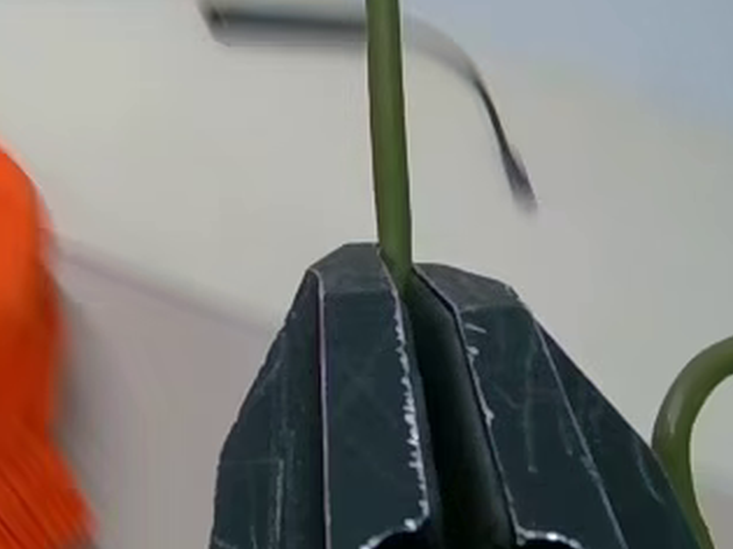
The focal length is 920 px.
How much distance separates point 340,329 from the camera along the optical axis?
7.5 centimetres

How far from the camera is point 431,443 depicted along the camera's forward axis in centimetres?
7.1

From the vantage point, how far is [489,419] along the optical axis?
0.067 metres

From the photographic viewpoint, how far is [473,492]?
65mm

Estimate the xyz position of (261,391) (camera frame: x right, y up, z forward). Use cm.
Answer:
(-0.8, -0.9, 7.4)

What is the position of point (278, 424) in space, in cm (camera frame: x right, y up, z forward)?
(-0.7, -1.1, 6.9)

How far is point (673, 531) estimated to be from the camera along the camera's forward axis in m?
0.063

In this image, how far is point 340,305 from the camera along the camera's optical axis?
7.8 centimetres

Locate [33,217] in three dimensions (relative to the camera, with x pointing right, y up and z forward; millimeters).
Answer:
(-100, 17, 271)

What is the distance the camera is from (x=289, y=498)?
63 mm

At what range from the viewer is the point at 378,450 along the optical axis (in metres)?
0.064

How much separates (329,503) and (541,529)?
0.54 inches

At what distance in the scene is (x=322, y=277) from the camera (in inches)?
3.27

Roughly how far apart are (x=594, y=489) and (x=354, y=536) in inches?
0.67
